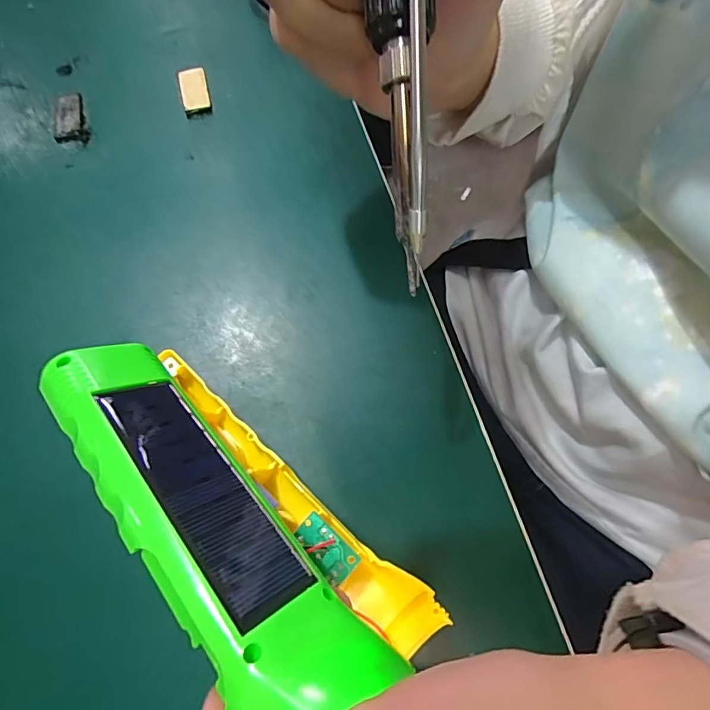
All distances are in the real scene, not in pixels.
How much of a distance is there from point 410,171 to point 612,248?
182 mm

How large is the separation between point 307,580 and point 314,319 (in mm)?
127

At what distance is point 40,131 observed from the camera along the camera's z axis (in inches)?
10.50

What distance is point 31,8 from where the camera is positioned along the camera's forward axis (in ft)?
0.961

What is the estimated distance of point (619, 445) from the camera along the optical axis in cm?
26.9

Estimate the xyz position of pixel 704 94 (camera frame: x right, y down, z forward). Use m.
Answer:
(0.143, -0.107, 0.192)

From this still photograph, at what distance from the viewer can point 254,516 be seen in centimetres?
14.8

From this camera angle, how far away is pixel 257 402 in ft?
0.722

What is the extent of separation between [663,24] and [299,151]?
0.609 feet

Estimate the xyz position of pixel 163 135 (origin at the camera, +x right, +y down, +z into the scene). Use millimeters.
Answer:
(-110, -125, 268)

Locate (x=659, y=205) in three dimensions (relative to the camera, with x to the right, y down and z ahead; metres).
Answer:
(0.148, -0.073, 0.228)

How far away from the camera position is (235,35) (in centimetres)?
29.4

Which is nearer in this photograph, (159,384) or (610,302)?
(159,384)

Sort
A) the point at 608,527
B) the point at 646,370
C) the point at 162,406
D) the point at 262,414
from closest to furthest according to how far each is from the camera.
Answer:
the point at 162,406
the point at 262,414
the point at 646,370
the point at 608,527

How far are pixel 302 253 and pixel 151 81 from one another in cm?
14.7

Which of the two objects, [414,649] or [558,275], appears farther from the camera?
[558,275]

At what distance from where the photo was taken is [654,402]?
0.240 metres

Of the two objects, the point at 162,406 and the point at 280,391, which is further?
the point at 280,391

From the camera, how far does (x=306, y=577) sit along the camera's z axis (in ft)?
0.455

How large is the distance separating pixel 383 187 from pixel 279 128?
0.232ft

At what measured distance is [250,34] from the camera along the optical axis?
29.2cm

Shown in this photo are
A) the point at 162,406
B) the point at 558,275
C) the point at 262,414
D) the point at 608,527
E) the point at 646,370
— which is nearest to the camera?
the point at 162,406

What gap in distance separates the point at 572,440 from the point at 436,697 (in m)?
0.239
